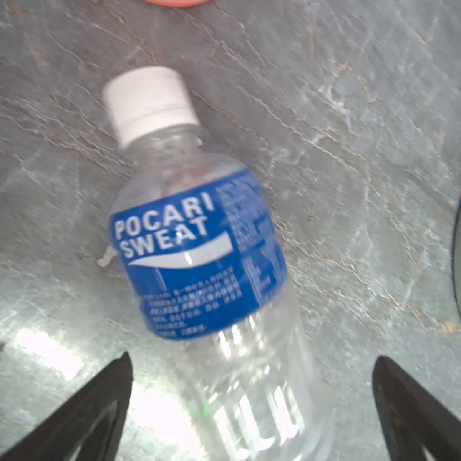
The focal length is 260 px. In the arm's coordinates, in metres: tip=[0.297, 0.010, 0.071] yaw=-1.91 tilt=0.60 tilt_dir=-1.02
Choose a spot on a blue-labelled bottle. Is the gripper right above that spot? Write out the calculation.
Blue-labelled bottle: at (193, 239)
Where the gripper would land: (204, 320)
Offset right in the picture ≈ -0.019 m
Offset up in the picture ≈ 0.047 m
Picture right, in the arm's axes = (cos(yaw), sin(yaw)) = (cos(-1.91), sin(-1.91)) = (-0.333, -0.943)
Picture up, in the arm's axes = (-sin(yaw), cos(yaw)) = (0.943, -0.333)
Move = offset right · picture right + offset up · picture up = -0.019 · (-0.333, -0.943) + 0.047 · (0.943, -0.333) = (0.051, 0.002) m
Target = tip + move = (0.297, 0.010) + (0.051, 0.002) = (0.348, 0.012) m
Length of the move = √(0.051² + 0.002²) = 0.051 m
Lined up (within 0.02 m)? 0.051 ≥ 0.02, so no
